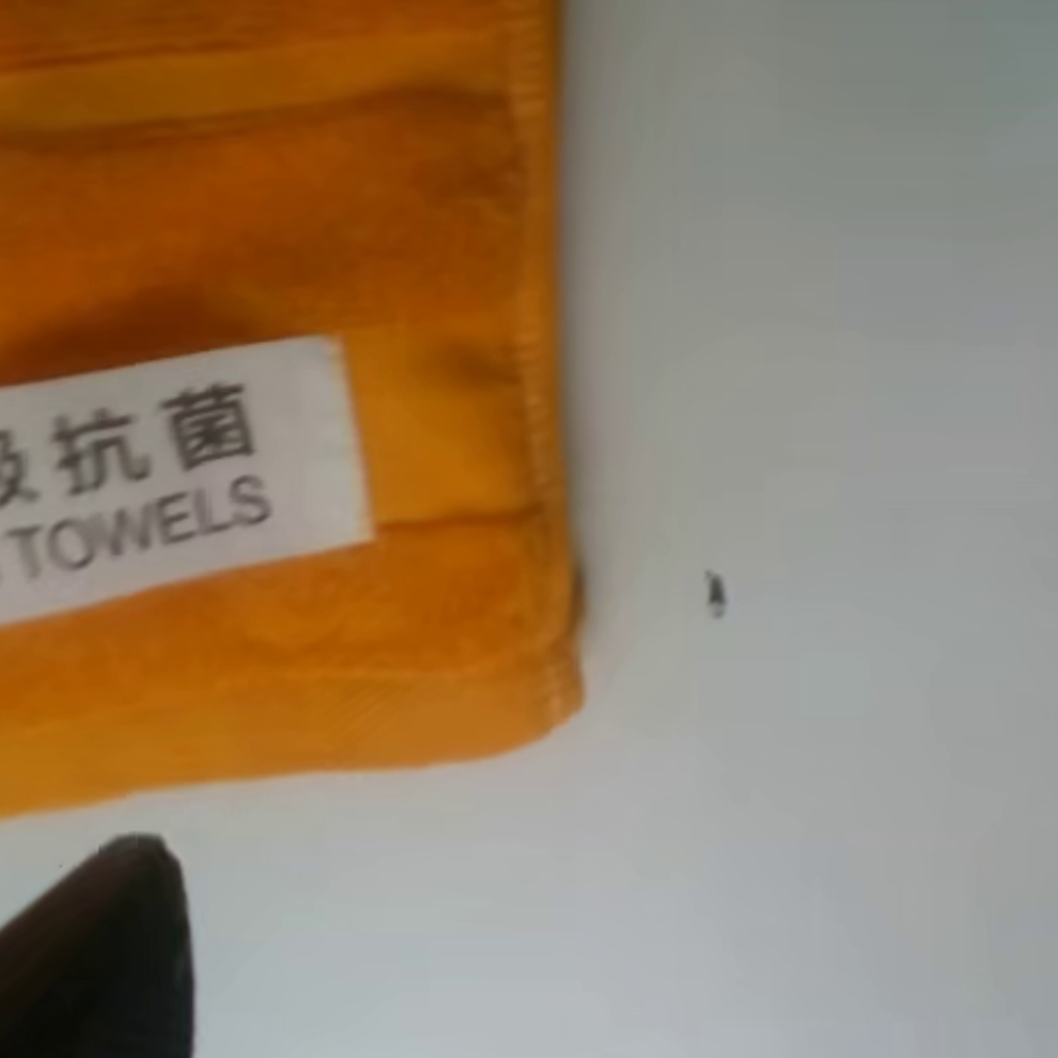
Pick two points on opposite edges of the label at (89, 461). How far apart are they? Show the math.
True span ≈ 3.0 cm
Endpoints: (76, 375), (110, 598)
Apparent span = √((110 − 76)² + (598 − 375)²) = 226 px
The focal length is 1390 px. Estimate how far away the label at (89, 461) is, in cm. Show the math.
Distance = focal length × true span ÷ apparent span = 1390 × 3.0 ÷ 226 = 18.5 cm
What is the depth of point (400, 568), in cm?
19.0
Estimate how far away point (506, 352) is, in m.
0.185
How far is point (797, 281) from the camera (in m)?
0.192
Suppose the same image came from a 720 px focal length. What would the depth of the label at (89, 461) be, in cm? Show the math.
Distance = focal length × true span ÷ apparent span = 720 × 3.0 ÷ 226 = 9.6 cm
